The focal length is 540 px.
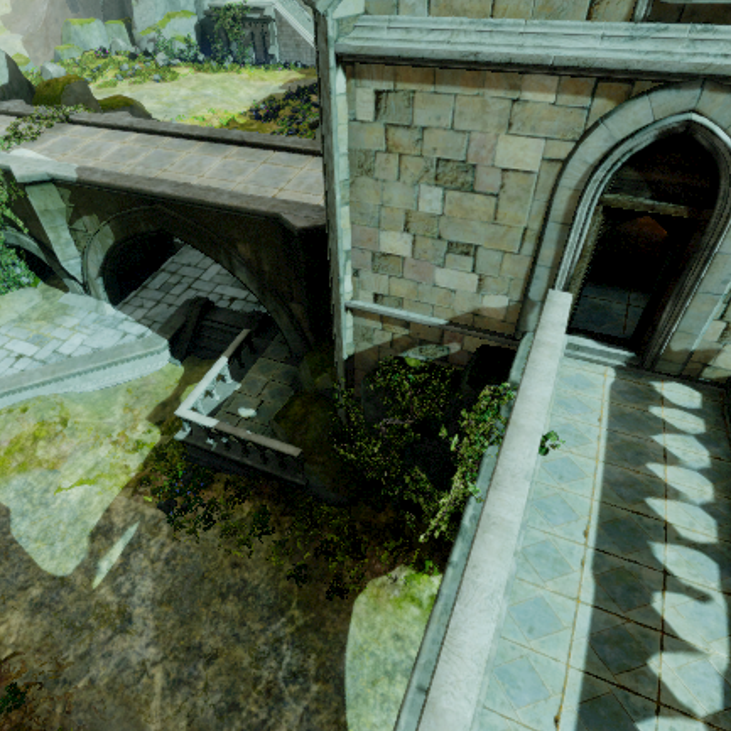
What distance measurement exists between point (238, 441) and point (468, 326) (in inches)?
266

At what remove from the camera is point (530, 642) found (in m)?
5.96

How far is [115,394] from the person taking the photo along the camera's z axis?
670 inches

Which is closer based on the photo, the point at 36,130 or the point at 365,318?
the point at 365,318

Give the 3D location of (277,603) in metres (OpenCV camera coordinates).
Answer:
(-2.08, 5.57, 12.26)

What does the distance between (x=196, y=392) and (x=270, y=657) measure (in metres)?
6.88

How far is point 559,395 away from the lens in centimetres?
898

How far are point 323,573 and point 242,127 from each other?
28345 mm

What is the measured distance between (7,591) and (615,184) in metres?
15.6

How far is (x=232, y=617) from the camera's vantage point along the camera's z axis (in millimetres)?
12132

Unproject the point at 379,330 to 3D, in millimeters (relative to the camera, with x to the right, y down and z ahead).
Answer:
(232, -711, 11253)

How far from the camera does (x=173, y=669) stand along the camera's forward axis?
1147cm

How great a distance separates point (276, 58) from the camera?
134 feet

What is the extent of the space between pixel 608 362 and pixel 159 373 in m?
13.6

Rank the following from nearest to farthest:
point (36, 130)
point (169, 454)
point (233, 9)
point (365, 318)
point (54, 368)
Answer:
point (365, 318)
point (169, 454)
point (54, 368)
point (36, 130)
point (233, 9)

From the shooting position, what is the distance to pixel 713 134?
700 centimetres

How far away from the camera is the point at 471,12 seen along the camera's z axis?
7286 millimetres

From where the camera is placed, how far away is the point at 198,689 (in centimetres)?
1118

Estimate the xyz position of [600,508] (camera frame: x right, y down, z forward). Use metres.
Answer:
(2.96, 1.85, 7.18)

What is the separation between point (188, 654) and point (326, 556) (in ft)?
12.5

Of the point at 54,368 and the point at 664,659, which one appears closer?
the point at 664,659

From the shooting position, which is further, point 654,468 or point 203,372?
point 203,372

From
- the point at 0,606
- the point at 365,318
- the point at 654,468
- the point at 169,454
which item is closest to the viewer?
the point at 654,468
